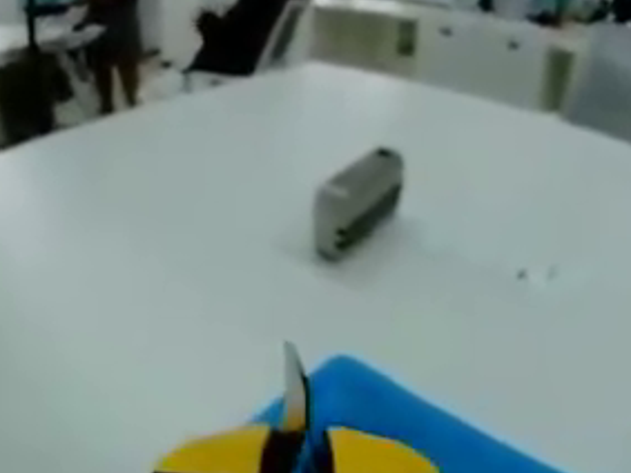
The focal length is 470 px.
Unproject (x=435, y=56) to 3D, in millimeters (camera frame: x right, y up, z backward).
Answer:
(673, 976, -2415)

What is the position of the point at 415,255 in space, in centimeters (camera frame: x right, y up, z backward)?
(9.1, -1.8, -42.4)

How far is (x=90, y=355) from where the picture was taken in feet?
0.983

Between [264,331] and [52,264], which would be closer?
[264,331]

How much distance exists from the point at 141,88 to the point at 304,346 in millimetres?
2632

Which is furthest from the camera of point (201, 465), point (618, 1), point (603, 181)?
point (618, 1)

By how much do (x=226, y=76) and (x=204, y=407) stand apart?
1.605 metres

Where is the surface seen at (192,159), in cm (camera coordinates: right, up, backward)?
(-15.7, 9.7, -58.5)

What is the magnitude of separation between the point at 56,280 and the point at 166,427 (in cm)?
18.6

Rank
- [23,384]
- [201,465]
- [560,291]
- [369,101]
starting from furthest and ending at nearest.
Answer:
[369,101], [560,291], [23,384], [201,465]

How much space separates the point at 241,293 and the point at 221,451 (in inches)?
11.09

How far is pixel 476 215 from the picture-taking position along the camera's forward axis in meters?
0.489

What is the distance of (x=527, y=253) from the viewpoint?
0.430 m

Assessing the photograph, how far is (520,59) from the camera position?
2122mm

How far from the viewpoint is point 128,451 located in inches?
9.46

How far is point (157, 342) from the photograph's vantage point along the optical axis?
31.8 cm

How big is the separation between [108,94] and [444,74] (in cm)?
183.7

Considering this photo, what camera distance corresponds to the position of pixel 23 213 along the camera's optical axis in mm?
454

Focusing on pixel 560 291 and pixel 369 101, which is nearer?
pixel 560 291

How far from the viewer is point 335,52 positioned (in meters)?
3.262

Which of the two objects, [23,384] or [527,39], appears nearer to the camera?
[23,384]

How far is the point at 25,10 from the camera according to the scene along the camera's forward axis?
130.5 cm

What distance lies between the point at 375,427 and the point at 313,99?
0.679 metres
